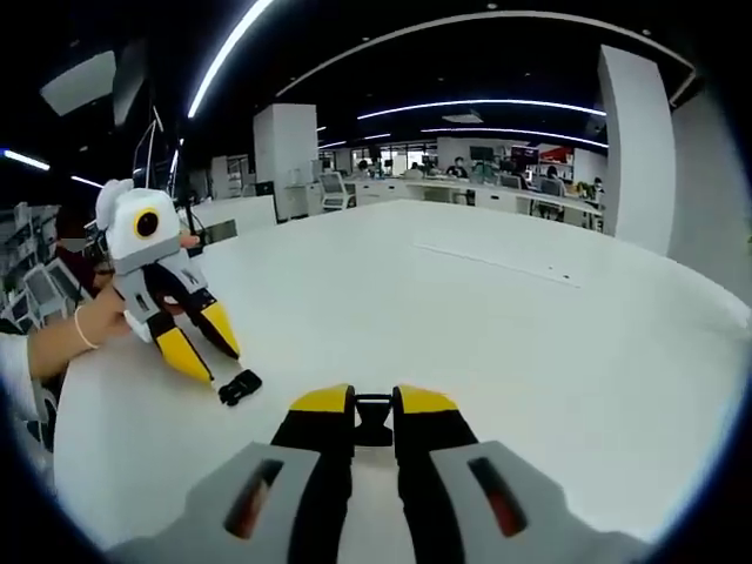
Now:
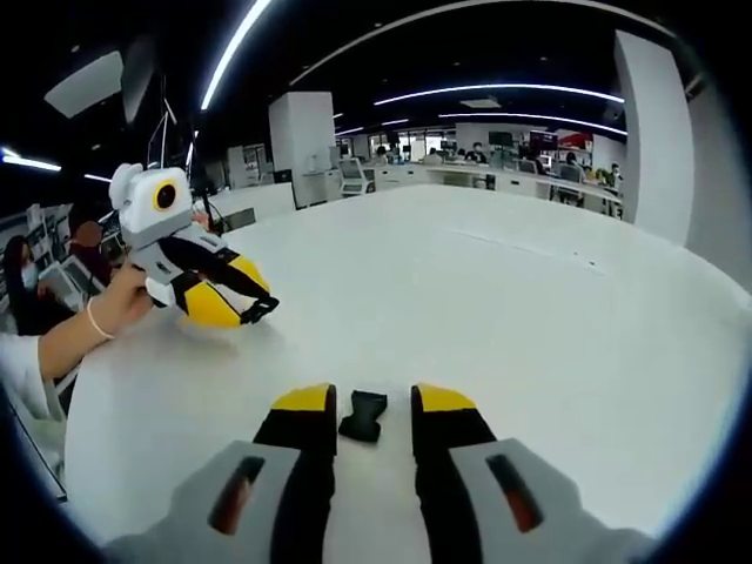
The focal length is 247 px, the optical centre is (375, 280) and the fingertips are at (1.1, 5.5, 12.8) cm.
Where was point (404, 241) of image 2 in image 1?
[382, 258]
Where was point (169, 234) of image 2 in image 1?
[152, 261]
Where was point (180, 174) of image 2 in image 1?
[163, 200]
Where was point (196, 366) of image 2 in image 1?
[179, 383]
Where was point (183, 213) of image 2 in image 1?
[165, 241]
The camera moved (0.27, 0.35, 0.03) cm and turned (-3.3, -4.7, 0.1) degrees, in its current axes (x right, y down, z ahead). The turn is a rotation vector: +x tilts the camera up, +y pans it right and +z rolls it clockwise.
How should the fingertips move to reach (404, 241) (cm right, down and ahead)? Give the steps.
Match in image 1: (382, 258)
Lens distortion: small
Without the rotation = (382, 258) rotated by (3.3, 4.7, -0.1) degrees = (402, 243)
Disparity in x = 402 - 404 = -2 px, too small to triangulate
Depth ~ 36.7 cm
Right of the camera = (x - centre x) * depth / focal length = (404 - 375) * 36.7 / 247 = 4.3 cm
Down from the camera = (y - centre y) * depth / focal length = (241 - 280) * 36.7 / 247 = -5.8 cm
Offset = (right, down, depth) - fingertips = (4.3, -5.8, 36.7) - (1.1, 5.5, 12.8) = (3.2, -11.3, 23.9) cm
Between the fingers? no
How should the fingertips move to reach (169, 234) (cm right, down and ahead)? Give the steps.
Match in image 1: (152, 261)
Lens distortion: too large to triangulate
Depth ~ 16.6 cm
Right of the camera ~ -19.0 cm
Down from the camera ~ -4.3 cm
Offset = (right, down, depth) - fingertips = (-19.0, -4.3, 16.6) - (1.1, 5.5, 12.8) = (-20.1, -9.8, 3.8) cm
Between the fingers? no
